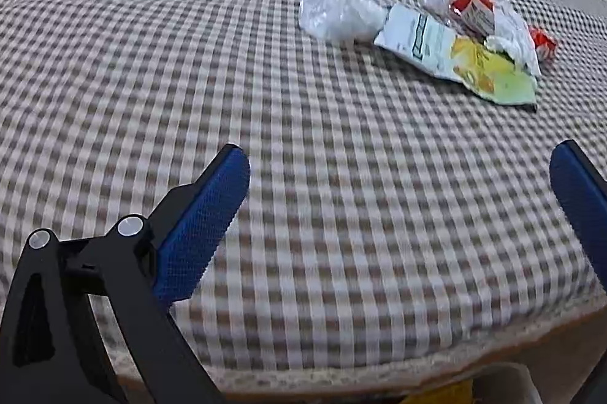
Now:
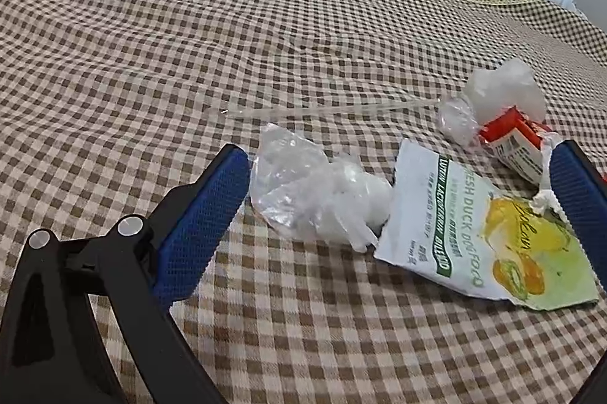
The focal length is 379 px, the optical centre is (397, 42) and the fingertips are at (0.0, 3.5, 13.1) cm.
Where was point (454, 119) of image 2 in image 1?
out of view
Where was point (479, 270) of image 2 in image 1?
[442, 63]
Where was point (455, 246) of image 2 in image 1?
[427, 52]
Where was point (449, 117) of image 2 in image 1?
out of view
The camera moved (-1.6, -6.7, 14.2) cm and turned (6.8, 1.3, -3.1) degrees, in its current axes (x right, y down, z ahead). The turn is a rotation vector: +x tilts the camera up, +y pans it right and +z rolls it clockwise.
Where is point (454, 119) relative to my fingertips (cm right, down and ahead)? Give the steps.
Same point in image 1: out of view, so can't triangulate
Depth by eye ~ 32.5 cm
Right of the camera ~ 5.0 cm
Down from the camera ~ 6.8 cm
Offset = (right, down, depth) - fingertips = (5.0, 6.8, 32.5) - (0.0, 3.5, 13.1) = (5.0, 3.3, 19.4) cm
Between the fingers? no
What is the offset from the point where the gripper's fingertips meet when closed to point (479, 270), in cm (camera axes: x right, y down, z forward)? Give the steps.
Same point in image 1: (442, 63)
Lens distortion: too large to triangulate
Depth by eye ~ 17.9 cm
Right of the camera ~ 4.6 cm
Down from the camera ~ 12.7 cm
Offset = (right, down, depth) - fingertips = (4.6, 12.7, 17.9) - (0.0, 3.5, 13.1) = (4.6, 9.2, 4.8) cm
Between the fingers? no
